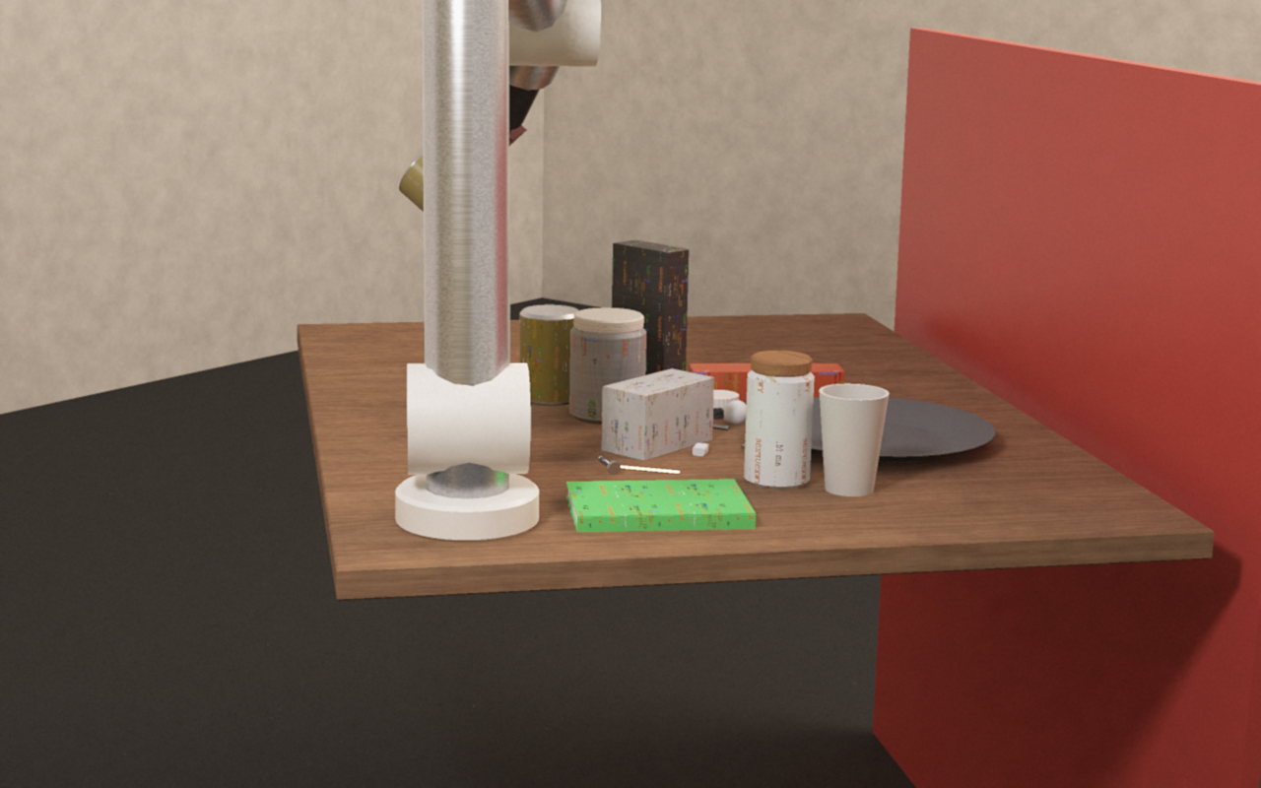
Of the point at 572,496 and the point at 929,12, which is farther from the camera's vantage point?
the point at 929,12

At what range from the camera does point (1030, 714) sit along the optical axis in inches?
96.77

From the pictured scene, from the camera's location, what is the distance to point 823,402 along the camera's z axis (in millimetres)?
1953

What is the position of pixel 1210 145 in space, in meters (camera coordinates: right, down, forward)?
(0.591, -0.253, 1.965)

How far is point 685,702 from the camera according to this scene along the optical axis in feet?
10.467

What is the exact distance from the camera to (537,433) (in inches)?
85.77

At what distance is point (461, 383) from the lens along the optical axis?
178.8 centimetres

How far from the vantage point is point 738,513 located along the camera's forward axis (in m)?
1.846

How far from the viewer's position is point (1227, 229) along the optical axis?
6.352ft

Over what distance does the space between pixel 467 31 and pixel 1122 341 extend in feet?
2.814

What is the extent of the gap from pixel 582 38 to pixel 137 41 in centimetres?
338.7

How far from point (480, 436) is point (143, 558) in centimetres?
224.6

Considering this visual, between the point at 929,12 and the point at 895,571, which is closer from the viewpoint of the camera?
the point at 895,571

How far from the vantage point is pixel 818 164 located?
19.246ft

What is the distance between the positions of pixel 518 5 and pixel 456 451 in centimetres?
47.6

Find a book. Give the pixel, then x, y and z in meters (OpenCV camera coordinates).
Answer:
(659,505), at (0.028, 0.108, 1.865)

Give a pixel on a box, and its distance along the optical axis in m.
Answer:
(654, 296), 2.311 m

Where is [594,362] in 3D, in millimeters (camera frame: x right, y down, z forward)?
(-41, -35, 2204)

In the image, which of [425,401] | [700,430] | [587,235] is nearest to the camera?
[425,401]
